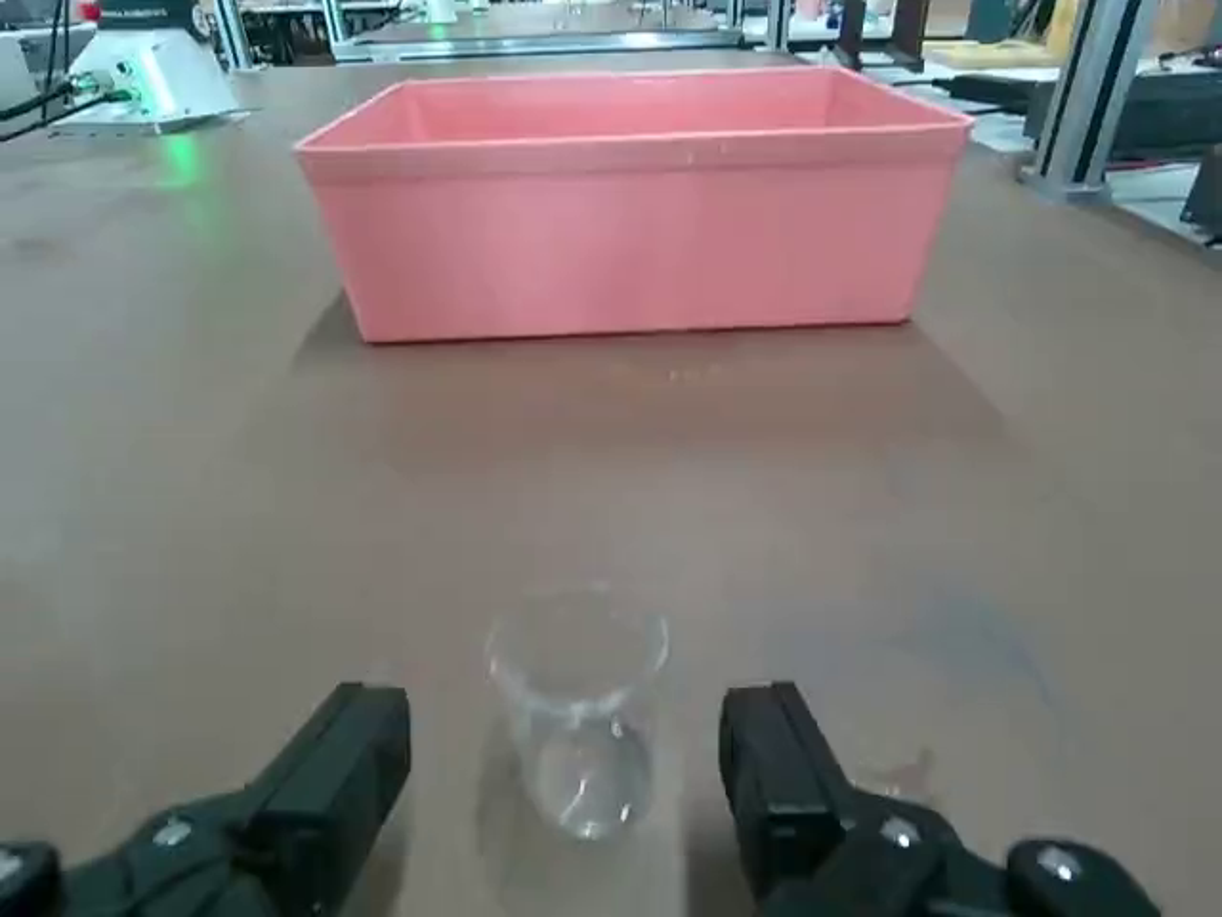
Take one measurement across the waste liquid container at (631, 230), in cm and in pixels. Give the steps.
Actual size ≈ 30.2 cm
Opposite edges: (322, 214), (949, 190)
Apparent size = √((949 - 322)² + (214 - 190)²) = 627 px
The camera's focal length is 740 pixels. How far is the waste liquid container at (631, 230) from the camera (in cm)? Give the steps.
Depth = focal length · actual size / apparent size = 740 · 30.2 / 627 = 35.6 cm
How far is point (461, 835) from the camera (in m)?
0.172
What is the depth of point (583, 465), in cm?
29.8
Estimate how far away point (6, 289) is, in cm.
48.8
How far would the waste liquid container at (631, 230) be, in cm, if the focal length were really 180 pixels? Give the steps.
Depth = focal length · actual size / apparent size = 180 · 30.2 / 627 = 8.7 cm
